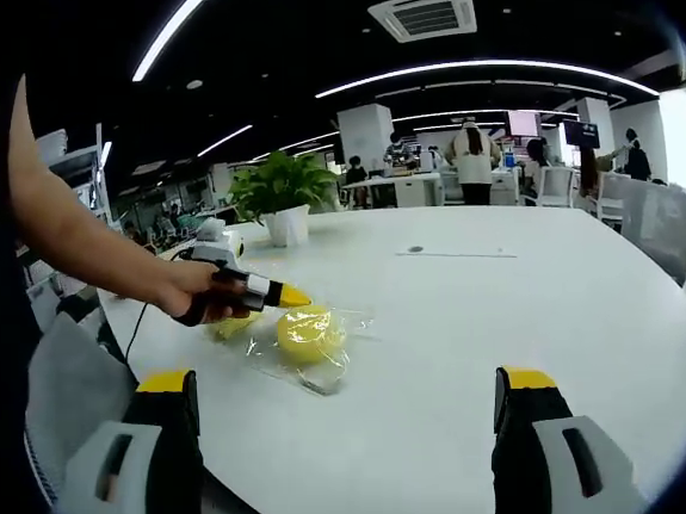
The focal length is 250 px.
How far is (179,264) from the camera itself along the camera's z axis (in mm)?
282

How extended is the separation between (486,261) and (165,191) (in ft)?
22.985

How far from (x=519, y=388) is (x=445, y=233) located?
2.228 feet

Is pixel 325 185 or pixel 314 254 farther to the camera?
pixel 325 185

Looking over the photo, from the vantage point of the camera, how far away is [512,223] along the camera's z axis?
684 millimetres

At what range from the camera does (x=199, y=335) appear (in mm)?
394

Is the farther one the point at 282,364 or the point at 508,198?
the point at 508,198

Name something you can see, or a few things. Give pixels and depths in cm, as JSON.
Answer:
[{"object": "block", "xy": [306, 333], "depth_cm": 29.9}, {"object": "wall-mounted display screens", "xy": [524, 123], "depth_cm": 219.3}, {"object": "table", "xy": [500, 303], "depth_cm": 32.9}]

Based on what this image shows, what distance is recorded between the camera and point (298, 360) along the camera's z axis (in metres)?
0.306

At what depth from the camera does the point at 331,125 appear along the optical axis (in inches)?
220.63

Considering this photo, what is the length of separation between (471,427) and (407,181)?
3.234 metres

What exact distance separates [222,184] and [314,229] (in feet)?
18.920

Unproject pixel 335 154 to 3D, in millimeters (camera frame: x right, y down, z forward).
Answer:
(-181, -2527, 5831)

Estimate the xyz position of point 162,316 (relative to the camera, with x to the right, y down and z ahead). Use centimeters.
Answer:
(-44.6, 14.4, 49.2)

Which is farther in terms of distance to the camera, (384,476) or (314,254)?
(314,254)

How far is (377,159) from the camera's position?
5.486m

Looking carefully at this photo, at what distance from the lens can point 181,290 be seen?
11.01 inches

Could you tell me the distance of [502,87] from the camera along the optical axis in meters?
3.672
